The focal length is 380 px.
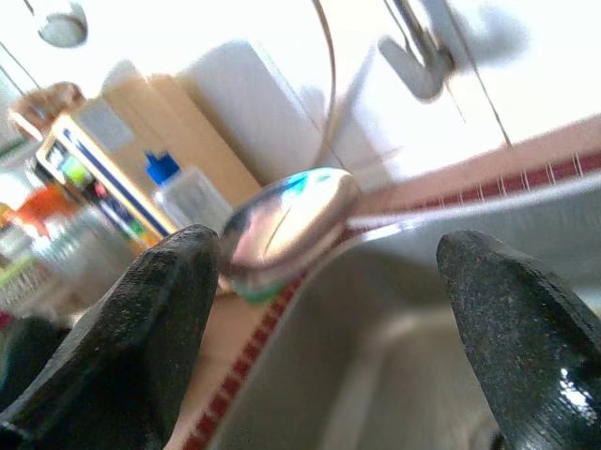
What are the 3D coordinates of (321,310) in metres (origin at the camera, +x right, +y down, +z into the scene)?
(0.024, 0.106, 0.438)

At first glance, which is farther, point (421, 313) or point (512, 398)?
point (421, 313)

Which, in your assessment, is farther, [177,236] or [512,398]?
[177,236]

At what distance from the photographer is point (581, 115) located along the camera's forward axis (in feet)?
1.083

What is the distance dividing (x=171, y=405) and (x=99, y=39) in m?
0.642

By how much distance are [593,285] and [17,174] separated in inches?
27.46

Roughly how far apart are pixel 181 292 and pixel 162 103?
43.7 centimetres

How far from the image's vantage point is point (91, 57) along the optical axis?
0.589 meters

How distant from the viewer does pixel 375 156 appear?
45.3cm

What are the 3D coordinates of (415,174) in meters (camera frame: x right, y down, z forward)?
(0.135, -0.054, 0.443)

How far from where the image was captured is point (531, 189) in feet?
1.007

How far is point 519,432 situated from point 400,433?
367 mm

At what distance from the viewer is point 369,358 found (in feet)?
1.495

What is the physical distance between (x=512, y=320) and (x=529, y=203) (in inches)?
11.26

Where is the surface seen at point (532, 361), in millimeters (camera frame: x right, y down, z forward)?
(39, 24, 63)

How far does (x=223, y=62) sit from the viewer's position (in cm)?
47.4

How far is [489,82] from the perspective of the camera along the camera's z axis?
0.349 m

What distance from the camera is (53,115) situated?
1.728 ft

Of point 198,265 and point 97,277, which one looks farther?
point 97,277

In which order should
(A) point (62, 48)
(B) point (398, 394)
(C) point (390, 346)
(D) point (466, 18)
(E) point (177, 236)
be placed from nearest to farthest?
(E) point (177, 236) → (D) point (466, 18) → (B) point (398, 394) → (C) point (390, 346) → (A) point (62, 48)

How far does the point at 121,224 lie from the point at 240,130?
0.660 feet

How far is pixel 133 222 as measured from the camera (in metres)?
0.455

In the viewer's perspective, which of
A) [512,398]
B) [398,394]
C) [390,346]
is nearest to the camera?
[512,398]
